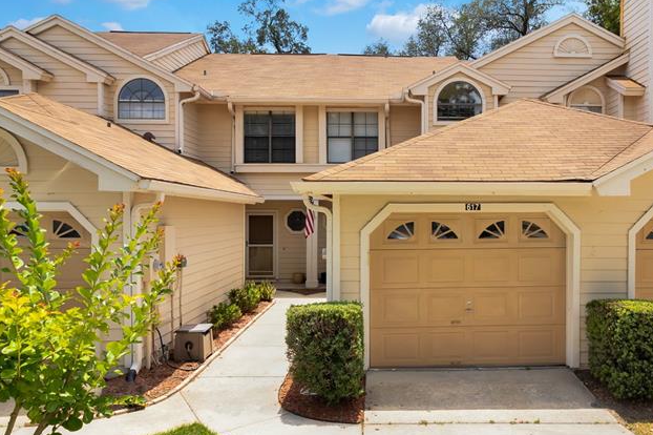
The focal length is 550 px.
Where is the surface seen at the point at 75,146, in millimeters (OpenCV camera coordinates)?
(-3390, -965, 8073)

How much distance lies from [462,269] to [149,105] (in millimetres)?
10944

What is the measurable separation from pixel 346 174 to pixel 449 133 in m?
2.48

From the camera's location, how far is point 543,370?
26.6 feet

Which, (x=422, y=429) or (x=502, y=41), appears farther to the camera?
(x=502, y=41)

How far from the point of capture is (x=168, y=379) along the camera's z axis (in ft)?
27.9

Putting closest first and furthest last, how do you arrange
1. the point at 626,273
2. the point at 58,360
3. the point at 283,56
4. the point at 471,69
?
the point at 58,360, the point at 626,273, the point at 471,69, the point at 283,56

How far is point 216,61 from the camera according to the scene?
20.1 metres

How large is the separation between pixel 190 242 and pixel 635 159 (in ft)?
26.1

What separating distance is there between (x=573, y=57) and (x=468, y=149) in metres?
9.55

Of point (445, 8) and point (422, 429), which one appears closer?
point (422, 429)

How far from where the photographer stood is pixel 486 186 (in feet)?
25.2

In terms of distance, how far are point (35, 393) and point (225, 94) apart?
15199 mm

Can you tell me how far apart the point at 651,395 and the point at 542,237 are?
2760mm

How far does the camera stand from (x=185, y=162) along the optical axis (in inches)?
550

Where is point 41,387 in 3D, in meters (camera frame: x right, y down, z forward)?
(-1.13, 0.68, 2.36)

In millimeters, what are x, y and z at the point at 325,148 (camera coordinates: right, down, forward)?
(43, -2111, 17094)

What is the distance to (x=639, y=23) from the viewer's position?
13.7m

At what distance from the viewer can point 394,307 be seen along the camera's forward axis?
8449 millimetres

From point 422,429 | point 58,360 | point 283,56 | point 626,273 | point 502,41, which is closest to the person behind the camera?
point 58,360

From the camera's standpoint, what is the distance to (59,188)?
8.63 metres

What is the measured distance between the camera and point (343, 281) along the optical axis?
828 cm

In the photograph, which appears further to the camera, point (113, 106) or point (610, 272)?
point (113, 106)
